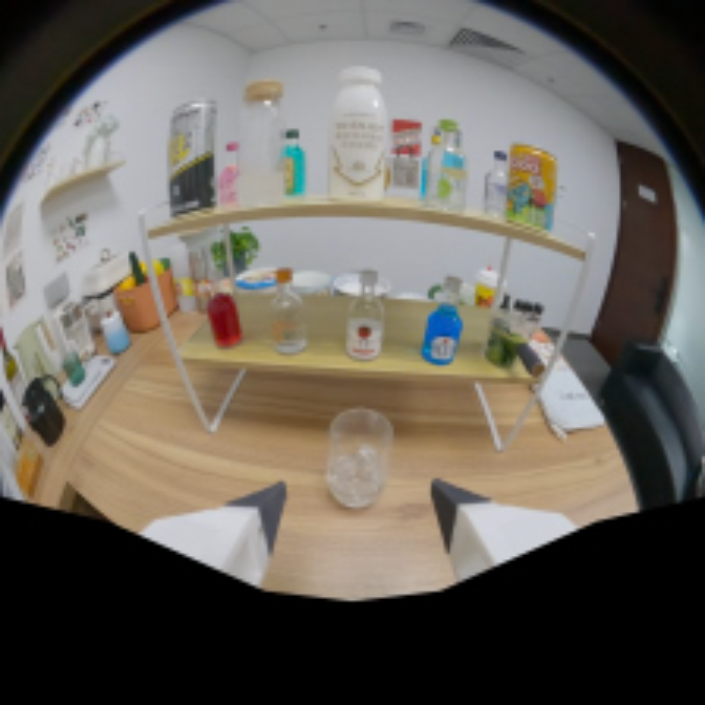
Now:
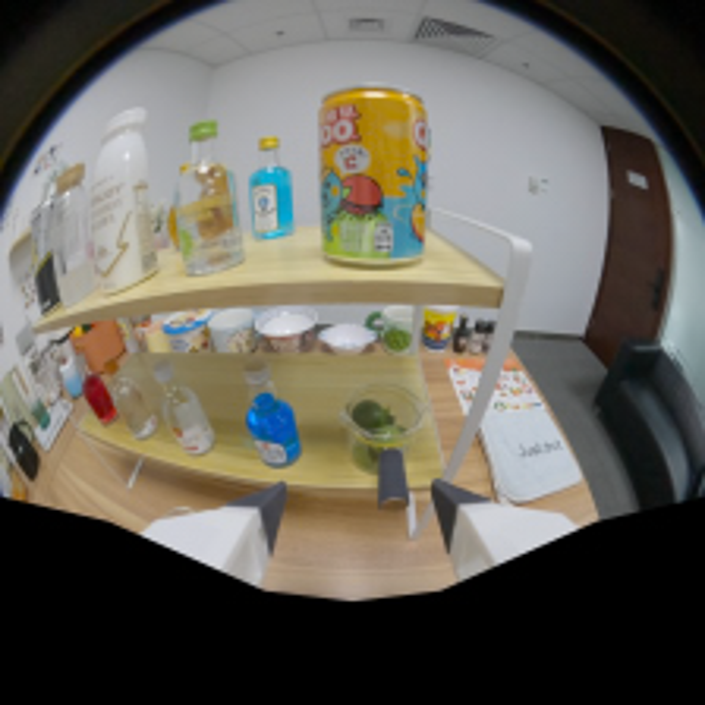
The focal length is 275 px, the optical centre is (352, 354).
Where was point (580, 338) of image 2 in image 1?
[587, 337]
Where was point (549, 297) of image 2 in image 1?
[560, 296]
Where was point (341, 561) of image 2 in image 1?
[452, 472]
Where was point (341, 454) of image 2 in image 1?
[478, 358]
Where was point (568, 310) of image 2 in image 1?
[577, 309]
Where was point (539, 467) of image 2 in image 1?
[575, 407]
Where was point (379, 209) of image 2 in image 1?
[545, 206]
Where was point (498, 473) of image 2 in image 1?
[549, 407]
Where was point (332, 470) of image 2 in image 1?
[477, 367]
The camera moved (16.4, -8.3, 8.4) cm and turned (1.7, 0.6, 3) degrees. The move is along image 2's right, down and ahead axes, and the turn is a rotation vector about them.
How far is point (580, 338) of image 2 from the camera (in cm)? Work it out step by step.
In image 1: (587, 337)
Lens distortion: too large to triangulate
Depth by eye ≈ 212.9 cm
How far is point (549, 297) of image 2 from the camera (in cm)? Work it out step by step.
In image 1: (560, 296)
Lens distortion: too large to triangulate
Depth by eye ≈ 194.9 cm
